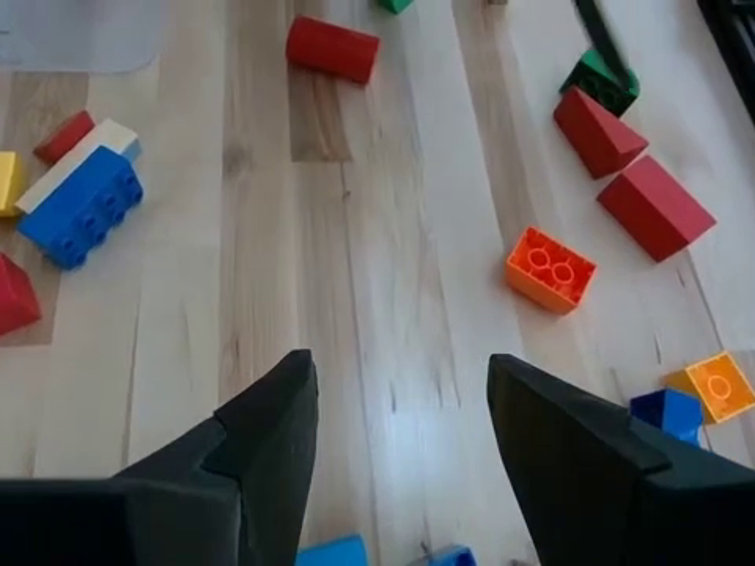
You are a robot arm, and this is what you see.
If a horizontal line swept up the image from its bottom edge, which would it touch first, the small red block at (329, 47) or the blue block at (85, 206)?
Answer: the blue block
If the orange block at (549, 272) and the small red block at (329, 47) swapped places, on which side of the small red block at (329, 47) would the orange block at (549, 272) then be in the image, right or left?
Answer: left
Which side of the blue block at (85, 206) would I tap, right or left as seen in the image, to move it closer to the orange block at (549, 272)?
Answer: left
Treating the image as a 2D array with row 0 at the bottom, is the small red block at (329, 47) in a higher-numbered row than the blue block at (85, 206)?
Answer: yes
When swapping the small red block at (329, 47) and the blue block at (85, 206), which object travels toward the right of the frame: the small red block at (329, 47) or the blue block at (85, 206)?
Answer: the blue block
